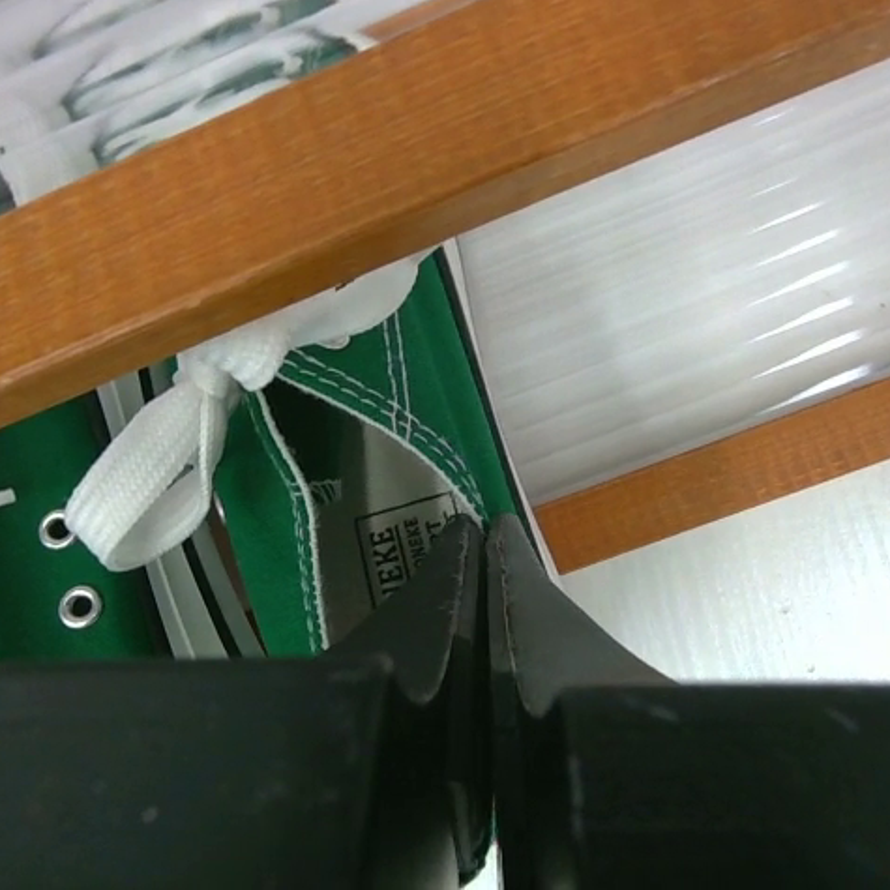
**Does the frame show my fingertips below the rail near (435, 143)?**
yes

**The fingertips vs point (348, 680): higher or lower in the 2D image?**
higher

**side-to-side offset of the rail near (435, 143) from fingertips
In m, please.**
0.005 m to the left

